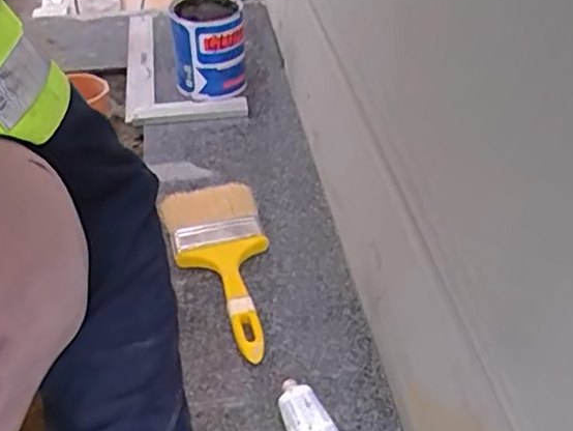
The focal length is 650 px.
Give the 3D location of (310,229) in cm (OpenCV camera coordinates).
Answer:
(2.7, 1.5, 71.9)

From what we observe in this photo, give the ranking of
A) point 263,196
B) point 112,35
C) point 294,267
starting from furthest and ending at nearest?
point 112,35
point 263,196
point 294,267

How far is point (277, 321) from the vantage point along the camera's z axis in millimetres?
615

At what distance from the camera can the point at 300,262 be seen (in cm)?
67.7

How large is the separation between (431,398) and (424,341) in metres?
0.039

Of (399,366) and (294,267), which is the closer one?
(399,366)

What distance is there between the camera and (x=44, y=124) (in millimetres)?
281

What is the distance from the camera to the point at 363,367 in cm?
57.4

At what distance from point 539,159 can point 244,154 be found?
1.739ft

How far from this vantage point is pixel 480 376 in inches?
14.37

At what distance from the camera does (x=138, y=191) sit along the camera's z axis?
0.330 metres

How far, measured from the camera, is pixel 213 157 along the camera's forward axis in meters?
0.829

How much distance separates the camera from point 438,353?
0.431 metres

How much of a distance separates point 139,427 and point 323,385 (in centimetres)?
28.0

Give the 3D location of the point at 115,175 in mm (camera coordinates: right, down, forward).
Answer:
(-87, -20, 328)

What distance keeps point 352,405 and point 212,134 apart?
437 mm

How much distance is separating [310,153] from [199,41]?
0.226 m

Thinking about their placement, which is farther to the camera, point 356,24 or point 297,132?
point 297,132

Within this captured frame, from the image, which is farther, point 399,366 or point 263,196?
point 263,196

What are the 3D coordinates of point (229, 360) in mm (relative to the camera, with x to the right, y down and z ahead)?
(-52, 130, 583)

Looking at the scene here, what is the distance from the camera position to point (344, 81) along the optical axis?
616 millimetres

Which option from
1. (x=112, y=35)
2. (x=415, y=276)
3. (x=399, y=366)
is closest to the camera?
(x=415, y=276)

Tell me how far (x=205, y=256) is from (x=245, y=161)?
0.207 meters
